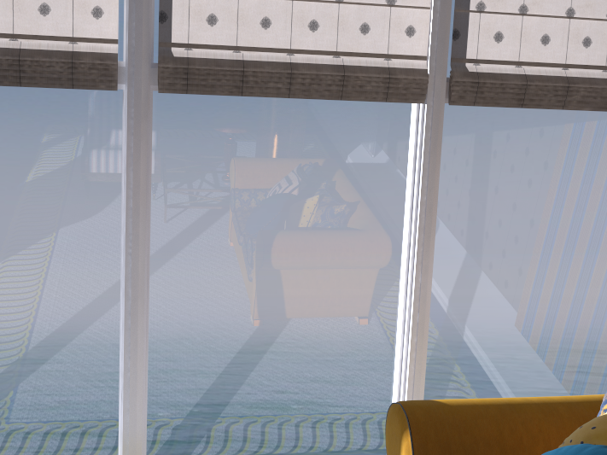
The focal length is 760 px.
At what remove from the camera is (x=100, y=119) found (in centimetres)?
2494

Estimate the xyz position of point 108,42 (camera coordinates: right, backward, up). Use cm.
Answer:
(-92, -353, 88)

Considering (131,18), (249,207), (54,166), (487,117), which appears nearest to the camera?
(131,18)

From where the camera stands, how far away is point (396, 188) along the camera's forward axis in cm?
2723

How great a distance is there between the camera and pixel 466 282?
27150mm

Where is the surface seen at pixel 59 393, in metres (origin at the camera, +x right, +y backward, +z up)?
(-7.69, -23.76, -5.21)

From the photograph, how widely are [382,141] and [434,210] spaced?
23741mm

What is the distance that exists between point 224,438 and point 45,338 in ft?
22.5

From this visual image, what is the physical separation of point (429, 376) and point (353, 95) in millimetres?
24275

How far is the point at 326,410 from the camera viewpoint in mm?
26401

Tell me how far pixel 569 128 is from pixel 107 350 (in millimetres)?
18029

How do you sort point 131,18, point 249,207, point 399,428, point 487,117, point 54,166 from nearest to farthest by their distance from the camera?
point 399,428
point 131,18
point 54,166
point 249,207
point 487,117

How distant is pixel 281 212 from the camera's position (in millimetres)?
26217

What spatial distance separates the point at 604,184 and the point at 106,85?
87.8ft

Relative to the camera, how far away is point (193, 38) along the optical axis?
3.61 meters

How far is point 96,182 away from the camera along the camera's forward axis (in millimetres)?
24460

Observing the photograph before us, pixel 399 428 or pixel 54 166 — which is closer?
pixel 399 428

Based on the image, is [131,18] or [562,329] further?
[562,329]

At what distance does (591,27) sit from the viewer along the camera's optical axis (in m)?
4.03

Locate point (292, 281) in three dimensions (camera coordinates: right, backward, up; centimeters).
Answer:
(-39, -2609, -184)

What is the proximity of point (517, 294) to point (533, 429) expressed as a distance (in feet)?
84.5

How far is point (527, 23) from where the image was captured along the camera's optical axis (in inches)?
155
